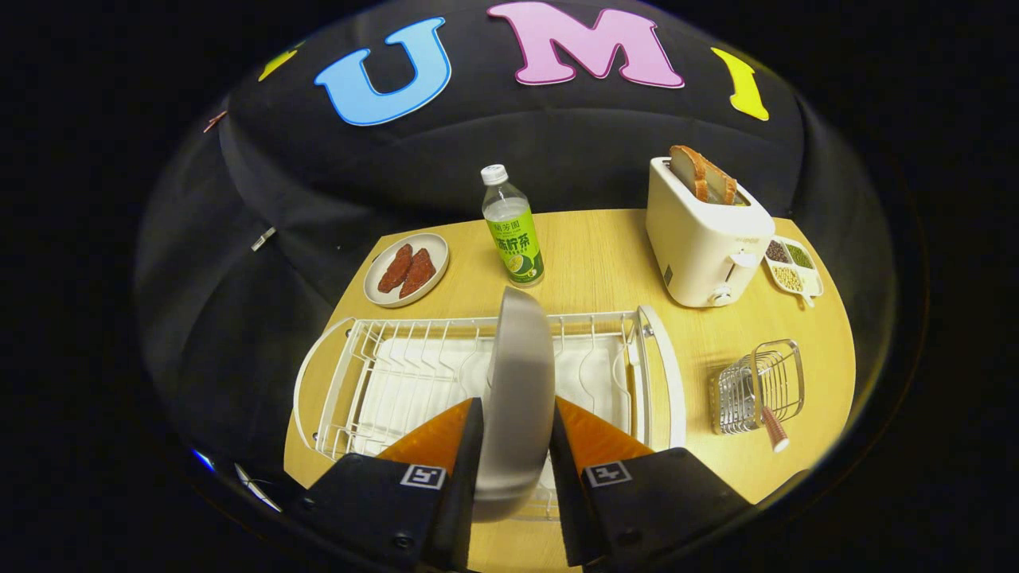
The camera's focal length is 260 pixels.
Identify whichever of the white toaster at [704, 239] and the green-labelled bottle at [513, 231] lies farther from the camera. Format: JSON -> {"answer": "green-labelled bottle"}
Quick check: width of the green-labelled bottle at [513, 231] (millimetres)? No need to be exact. Format: JSON -> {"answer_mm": 55}
